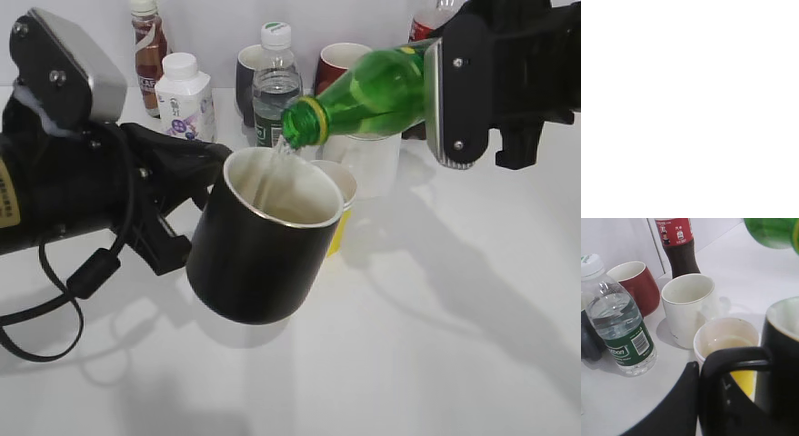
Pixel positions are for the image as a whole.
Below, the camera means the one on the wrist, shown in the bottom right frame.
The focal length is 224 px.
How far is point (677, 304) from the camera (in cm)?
31.1
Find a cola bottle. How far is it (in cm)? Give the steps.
Position in the image: (680, 244)
Endpoints: (663, 248), (693, 241)
Size in pixels = √((693 − 663)² + (248 − 241)²) = 31 px
Actual size ≈ 5.8 cm
Depth = focal length × actual size / size in pixels = 224 × 5.8 / 31 = 41.9 cm
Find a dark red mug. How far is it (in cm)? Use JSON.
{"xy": [634, 285], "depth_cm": 41.5}
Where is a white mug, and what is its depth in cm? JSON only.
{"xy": [689, 310], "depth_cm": 31.3}
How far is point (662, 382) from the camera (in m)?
0.316
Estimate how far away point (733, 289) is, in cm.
46.8
